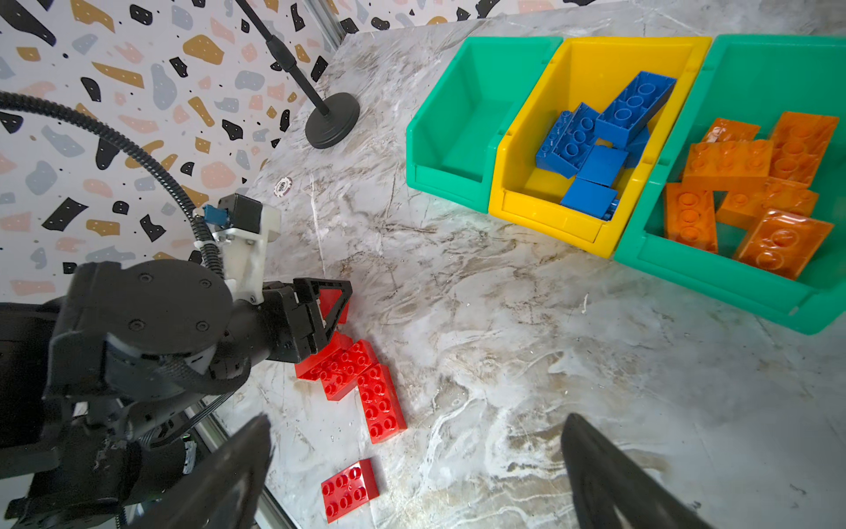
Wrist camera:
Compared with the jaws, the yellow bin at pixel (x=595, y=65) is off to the right.
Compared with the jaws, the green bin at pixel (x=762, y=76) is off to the right.
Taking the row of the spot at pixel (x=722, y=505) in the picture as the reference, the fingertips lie above it.
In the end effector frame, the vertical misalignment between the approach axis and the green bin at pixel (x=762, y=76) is 107 millimetres up.
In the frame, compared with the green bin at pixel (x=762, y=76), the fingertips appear lower.
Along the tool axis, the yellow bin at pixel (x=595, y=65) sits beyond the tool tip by 291 millimetres.
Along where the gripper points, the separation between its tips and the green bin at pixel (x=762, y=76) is 212 millimetres.
